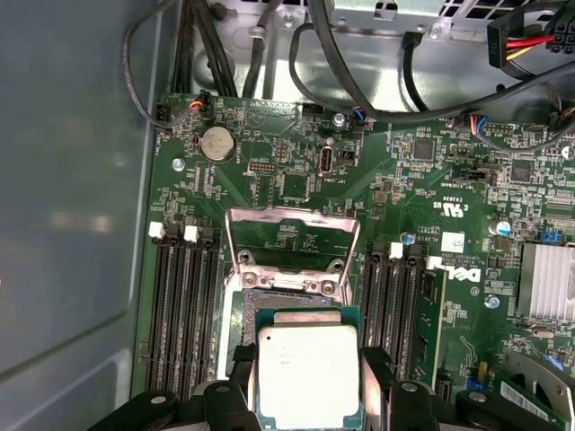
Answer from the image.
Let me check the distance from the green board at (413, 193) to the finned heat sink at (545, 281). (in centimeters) 8.8 cm
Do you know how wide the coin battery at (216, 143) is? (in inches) 0.9 in
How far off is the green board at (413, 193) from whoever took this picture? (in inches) 8.3 in
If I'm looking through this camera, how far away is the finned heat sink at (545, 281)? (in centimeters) 19.8 cm
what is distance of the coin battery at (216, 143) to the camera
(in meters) 0.212 m
